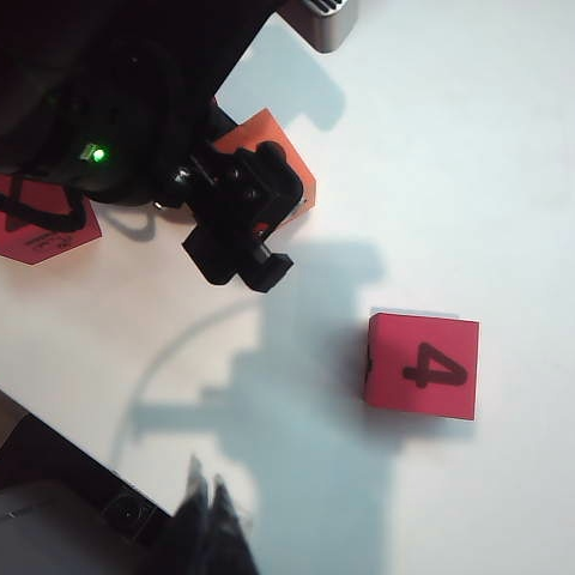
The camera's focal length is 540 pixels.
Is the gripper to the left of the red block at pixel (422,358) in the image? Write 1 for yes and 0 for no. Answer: 1
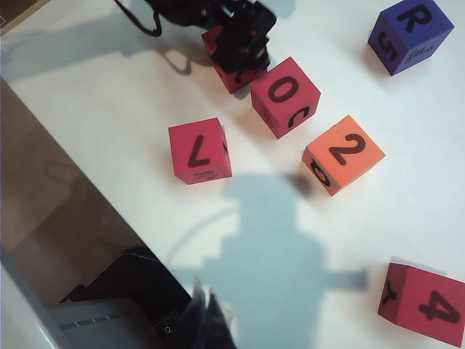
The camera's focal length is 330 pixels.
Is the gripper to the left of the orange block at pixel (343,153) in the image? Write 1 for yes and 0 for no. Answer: 1
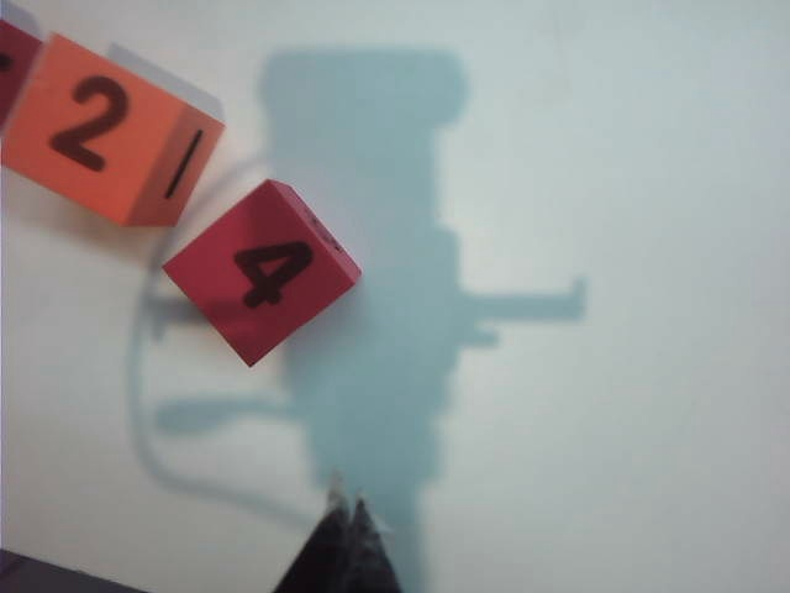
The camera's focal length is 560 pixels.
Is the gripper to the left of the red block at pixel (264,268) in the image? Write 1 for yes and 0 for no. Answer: 0
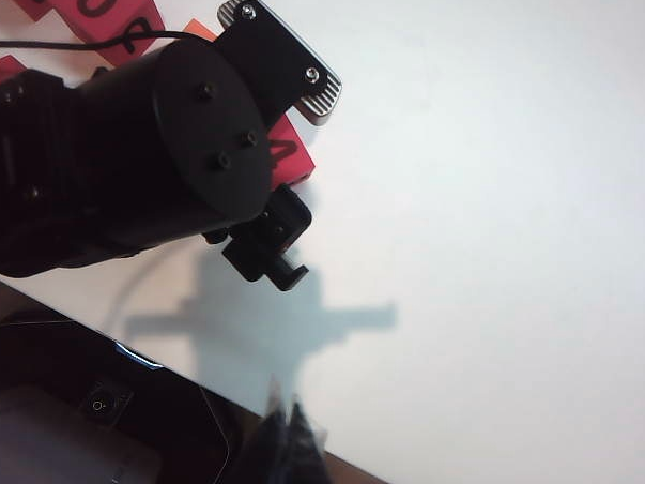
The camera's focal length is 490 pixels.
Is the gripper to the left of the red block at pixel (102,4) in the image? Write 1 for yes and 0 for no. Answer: 0
